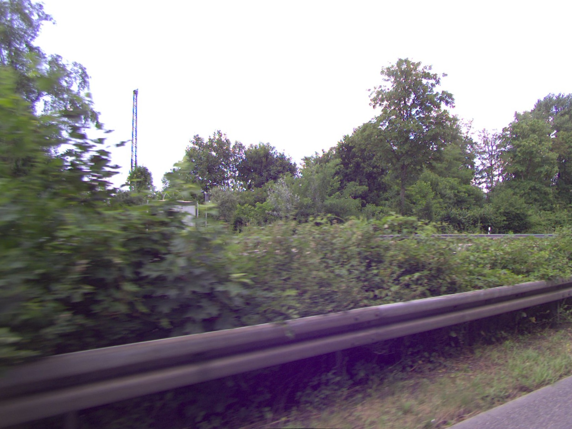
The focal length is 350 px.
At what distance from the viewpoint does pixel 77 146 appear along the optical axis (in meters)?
2.51

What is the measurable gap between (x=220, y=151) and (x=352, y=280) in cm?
4010

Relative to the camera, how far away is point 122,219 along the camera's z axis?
2.27m

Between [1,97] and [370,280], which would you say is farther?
[370,280]

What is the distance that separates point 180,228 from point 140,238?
0.35m

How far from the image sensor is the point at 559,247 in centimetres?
589

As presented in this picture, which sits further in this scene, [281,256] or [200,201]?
[281,256]

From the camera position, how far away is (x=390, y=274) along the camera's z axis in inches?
140

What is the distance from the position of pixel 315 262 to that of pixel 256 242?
683mm

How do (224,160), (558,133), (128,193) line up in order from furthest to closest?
1. (558,133)
2. (224,160)
3. (128,193)

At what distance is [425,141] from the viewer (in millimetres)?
29076

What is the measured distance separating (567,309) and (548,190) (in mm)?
79663

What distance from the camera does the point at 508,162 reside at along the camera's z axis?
65252mm

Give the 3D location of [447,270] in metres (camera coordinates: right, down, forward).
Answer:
(1.78, 0.60, 3.79)

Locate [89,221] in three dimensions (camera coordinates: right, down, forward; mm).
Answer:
(-1223, 43, 2262)

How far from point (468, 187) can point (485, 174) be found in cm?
1482

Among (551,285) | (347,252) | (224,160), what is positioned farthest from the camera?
(224,160)

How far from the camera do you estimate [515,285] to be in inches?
163

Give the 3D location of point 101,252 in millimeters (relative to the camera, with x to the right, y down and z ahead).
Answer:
(-1062, 210, 2089)

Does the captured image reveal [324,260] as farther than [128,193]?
Yes

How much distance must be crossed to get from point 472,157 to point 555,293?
62549 mm

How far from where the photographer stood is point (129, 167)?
133 ft

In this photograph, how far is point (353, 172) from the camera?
133 feet
